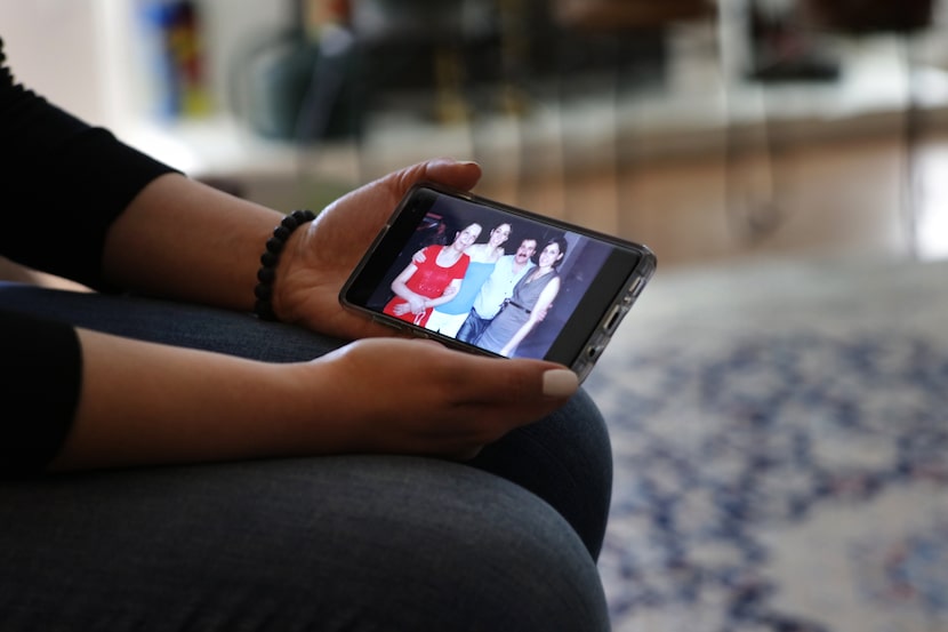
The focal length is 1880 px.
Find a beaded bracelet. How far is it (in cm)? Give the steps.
Location: (274, 260)
Edge pixels: (256, 313), (295, 210)
Apparent size = sqrt((295 - 256)**2 + (313 - 210)**2) = 110 px
Physical size ~ 5.9 cm
Depth = focal length * physical size / apparent size = 1880 * 5.9 / 110 = 100.8 cm
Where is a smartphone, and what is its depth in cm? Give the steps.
Location: (497, 279)
Edge pixels: (362, 258), (636, 297)
Apparent size = sqrt((636 - 362)**2 + (297 - 258)**2) = 277 px
Physical size ~ 14.2 cm
Depth = focal length * physical size / apparent size = 1880 * 14.2 / 277 = 96.4 cm
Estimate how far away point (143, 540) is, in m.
0.802
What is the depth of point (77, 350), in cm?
81.3
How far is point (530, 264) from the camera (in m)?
0.960
